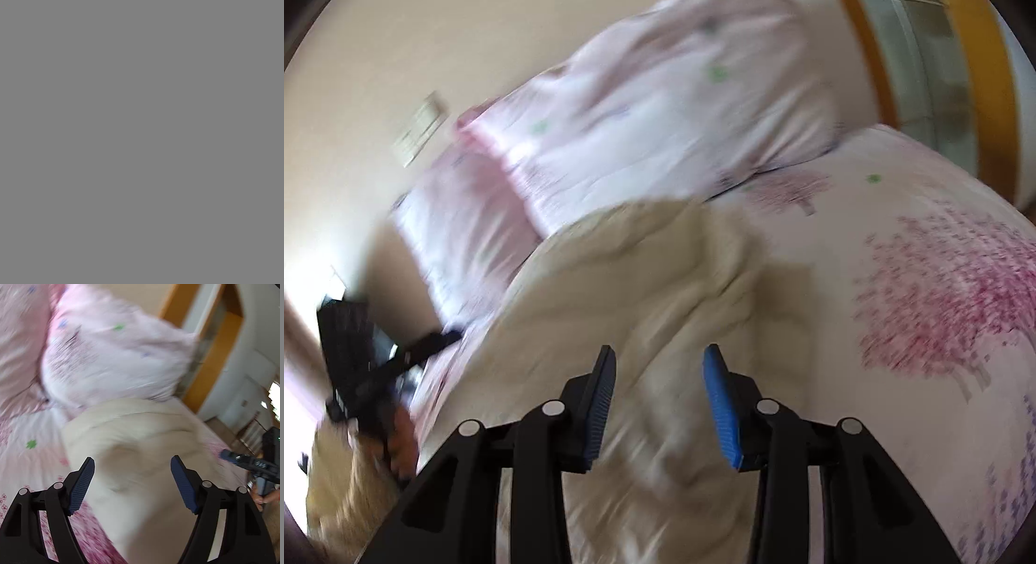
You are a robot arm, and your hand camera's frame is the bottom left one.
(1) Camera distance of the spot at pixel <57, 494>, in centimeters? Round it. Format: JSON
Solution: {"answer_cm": 6}
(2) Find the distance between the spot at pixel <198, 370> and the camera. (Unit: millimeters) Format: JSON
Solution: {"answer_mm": 1506}
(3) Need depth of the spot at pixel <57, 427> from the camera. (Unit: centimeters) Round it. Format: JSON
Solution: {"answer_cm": 24}
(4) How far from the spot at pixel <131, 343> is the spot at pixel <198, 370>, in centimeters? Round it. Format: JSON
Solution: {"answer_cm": 153}
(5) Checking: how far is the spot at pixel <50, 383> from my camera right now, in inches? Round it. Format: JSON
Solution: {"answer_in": 10}
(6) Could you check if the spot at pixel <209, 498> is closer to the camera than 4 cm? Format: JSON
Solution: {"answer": false}
